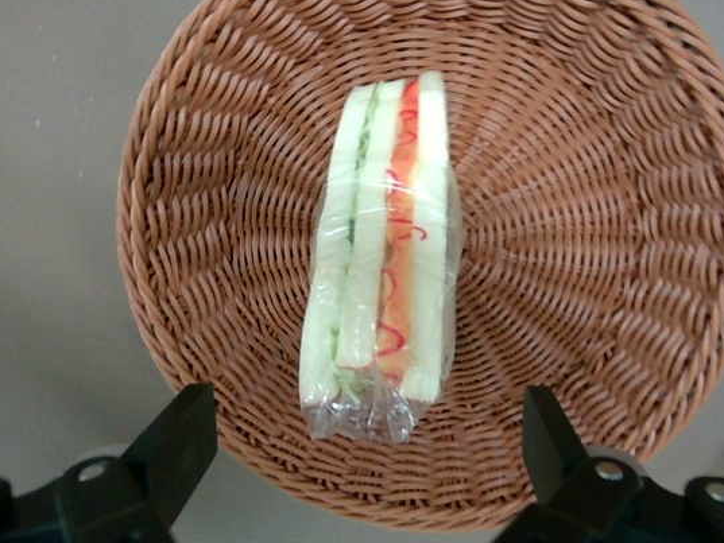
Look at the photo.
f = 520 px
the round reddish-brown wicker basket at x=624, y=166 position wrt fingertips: 122 millimetres to the right, then 65 millimetres up, then 116 millimetres forward
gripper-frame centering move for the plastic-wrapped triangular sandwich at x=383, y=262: 2 millimetres to the right, then 34 millimetres up
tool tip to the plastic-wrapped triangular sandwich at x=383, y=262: 49 millimetres
